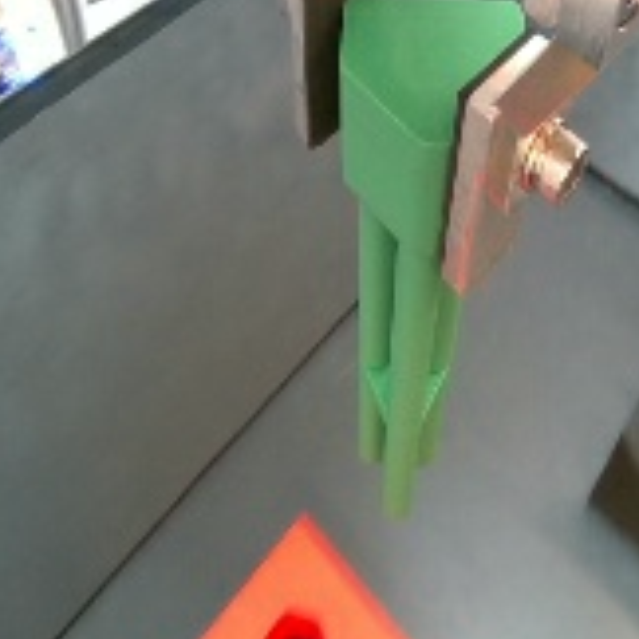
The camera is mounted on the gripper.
How far back from the lens is the spot at pixel (37, 5)?
0.541 m.
I'm checking: the spot at pixel (510, 124) further than 0.06 m from the camera?
Yes.
What distance is the spot at pixel (558, 84) from the camera at?
0.108 m.
Range to the spot at pixel (132, 337)?
0.419 m.
how far apart the spot at pixel (238, 392) and the spot at pixel (37, 5)
0.316 m.
